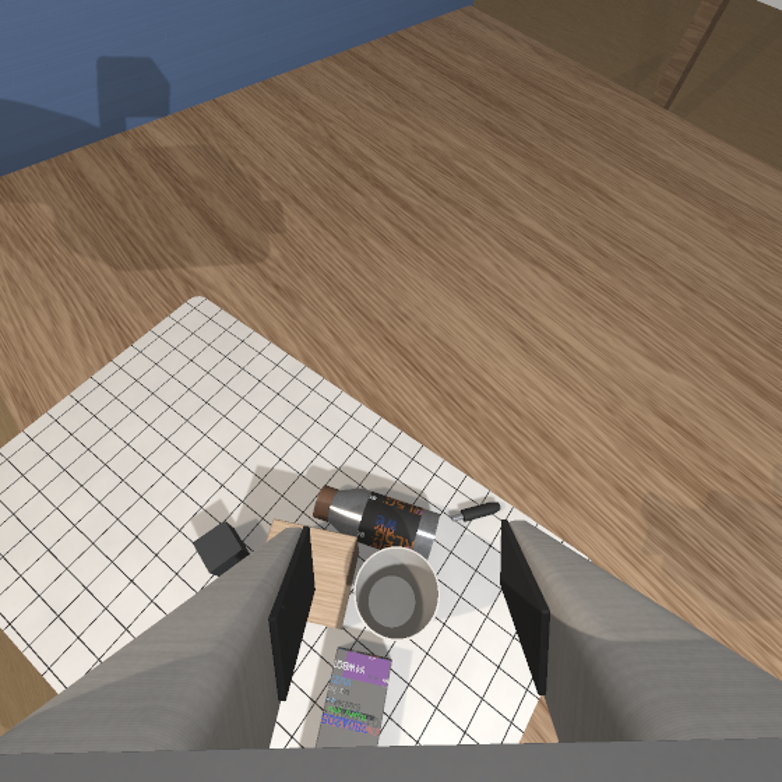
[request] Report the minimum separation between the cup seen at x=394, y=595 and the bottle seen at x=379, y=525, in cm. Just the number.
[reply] 1
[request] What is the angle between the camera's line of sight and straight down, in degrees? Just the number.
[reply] 29
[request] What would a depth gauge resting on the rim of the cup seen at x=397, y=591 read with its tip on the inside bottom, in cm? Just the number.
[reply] 9
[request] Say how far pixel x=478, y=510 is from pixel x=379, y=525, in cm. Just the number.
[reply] 10
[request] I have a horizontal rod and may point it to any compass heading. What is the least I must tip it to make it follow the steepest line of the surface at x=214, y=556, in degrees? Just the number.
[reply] 1
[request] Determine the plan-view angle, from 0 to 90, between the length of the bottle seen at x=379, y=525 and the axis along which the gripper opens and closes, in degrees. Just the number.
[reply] 19
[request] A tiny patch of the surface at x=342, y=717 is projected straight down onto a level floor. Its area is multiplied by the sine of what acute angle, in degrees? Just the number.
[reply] 90
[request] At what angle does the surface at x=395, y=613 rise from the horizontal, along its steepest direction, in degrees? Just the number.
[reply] 0
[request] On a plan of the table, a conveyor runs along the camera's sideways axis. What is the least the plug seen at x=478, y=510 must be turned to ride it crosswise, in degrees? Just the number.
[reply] 71
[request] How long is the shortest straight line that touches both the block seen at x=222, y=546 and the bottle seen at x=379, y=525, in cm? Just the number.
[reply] 6
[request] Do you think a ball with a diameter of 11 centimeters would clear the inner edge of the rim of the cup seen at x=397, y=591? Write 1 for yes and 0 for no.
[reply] 0
